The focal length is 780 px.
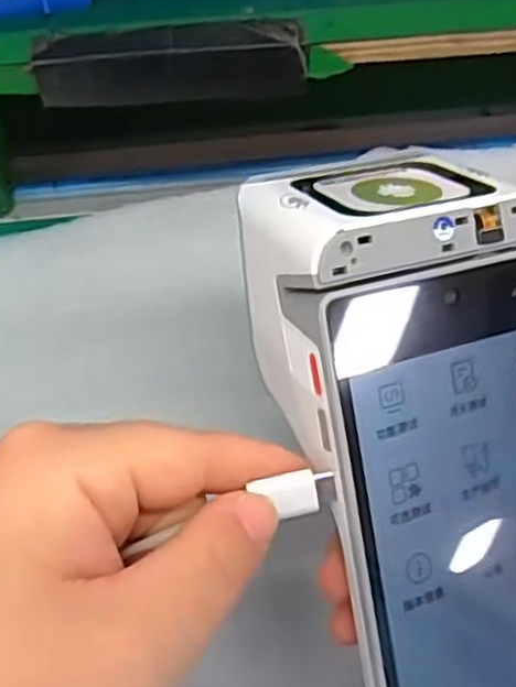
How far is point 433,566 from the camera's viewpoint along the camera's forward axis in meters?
0.215

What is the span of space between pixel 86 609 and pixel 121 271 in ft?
0.737

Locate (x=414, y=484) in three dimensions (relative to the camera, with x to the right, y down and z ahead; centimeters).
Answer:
(4.1, 3.6, 21.0)

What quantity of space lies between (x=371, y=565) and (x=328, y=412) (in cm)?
4.1

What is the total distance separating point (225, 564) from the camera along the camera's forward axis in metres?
0.179

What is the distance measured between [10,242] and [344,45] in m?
0.182

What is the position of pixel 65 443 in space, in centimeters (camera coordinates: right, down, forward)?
(-4.2, 2.2, 17.2)

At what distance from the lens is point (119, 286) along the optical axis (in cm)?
36.2

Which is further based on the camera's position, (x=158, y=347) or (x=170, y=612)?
(x=158, y=347)

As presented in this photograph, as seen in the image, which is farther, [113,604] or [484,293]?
[484,293]

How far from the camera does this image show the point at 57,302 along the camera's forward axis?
35.7 cm

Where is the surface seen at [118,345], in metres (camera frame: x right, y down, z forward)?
(-0.064, 0.000, 0.355)

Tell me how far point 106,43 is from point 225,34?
4.6 centimetres

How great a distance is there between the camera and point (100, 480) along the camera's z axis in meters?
0.172

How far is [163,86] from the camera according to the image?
0.991 ft

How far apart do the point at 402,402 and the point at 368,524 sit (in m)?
0.032

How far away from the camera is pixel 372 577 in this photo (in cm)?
20.7

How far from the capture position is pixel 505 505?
0.222 metres

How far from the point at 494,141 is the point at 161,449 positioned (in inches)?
11.73

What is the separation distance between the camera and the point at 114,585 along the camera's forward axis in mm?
163

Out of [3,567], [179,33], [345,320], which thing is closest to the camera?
[3,567]

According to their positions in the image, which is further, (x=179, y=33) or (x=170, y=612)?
(x=179, y=33)

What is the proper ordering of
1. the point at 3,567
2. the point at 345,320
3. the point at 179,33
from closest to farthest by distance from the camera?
1. the point at 3,567
2. the point at 345,320
3. the point at 179,33
